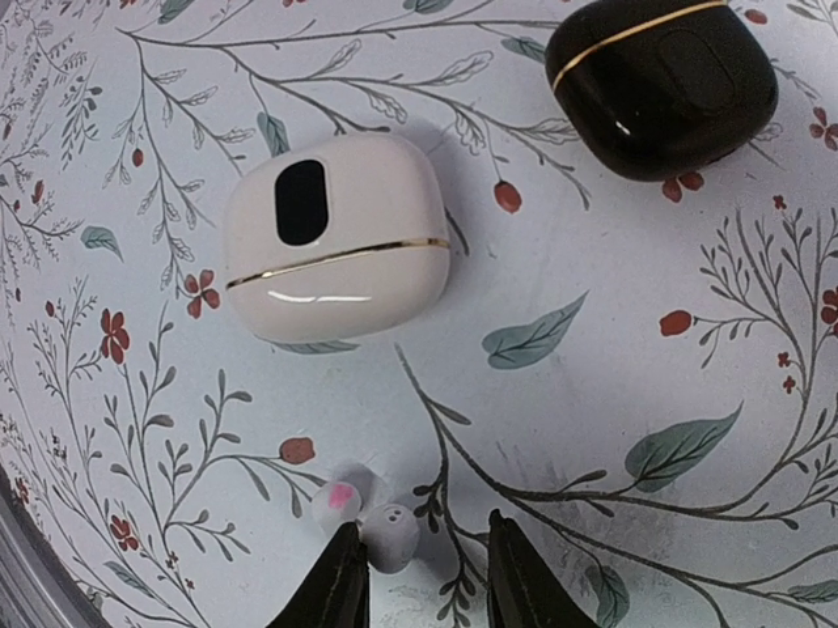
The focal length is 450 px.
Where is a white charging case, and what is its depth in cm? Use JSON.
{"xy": [335, 232], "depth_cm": 8.6}
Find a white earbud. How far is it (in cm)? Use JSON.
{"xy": [390, 526], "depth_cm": 10.1}
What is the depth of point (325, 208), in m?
0.087
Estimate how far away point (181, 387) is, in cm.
12.3
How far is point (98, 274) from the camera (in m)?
0.135
